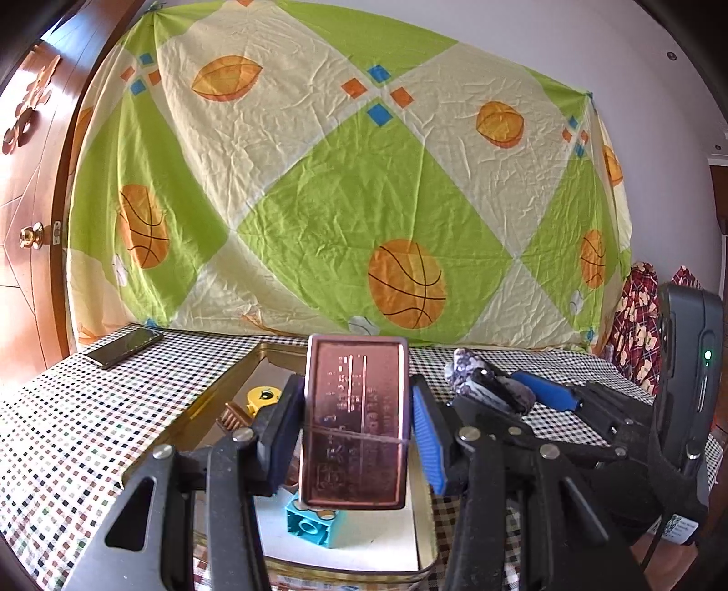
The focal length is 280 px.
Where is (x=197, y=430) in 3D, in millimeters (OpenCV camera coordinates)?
(-145, 109, 207)

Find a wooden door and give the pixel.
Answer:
(23, 227)

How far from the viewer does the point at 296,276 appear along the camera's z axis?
0.473 m

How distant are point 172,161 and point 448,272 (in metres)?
0.567

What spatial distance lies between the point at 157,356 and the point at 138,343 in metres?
0.055

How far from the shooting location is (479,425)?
12.7 centimetres

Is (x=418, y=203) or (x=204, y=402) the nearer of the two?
(x=204, y=402)

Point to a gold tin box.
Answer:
[228,387]

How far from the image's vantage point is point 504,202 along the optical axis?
0.476 m

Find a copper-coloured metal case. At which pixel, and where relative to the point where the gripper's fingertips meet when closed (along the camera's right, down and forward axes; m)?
(356,423), offset (0.000, 0.007, -0.032)

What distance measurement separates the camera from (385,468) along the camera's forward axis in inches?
3.53

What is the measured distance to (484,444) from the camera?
6.8 cm

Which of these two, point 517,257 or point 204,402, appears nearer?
point 204,402

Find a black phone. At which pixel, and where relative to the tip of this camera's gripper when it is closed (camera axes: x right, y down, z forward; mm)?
(125,348), offset (-384, 28, 213)

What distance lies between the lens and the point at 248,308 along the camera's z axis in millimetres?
484

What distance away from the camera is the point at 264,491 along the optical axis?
6.2cm

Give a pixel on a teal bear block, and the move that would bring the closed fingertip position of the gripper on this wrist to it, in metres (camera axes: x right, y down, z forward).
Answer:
(312,523), offset (-0.027, 0.097, 0.004)

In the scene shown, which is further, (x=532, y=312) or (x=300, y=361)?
(x=532, y=312)

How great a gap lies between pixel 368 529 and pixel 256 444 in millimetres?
146

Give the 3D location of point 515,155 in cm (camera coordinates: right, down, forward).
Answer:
(34.2, -33.4, 45.5)

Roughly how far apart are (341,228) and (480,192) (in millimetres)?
282

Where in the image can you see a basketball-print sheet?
[341, 191]

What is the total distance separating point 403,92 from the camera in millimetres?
398
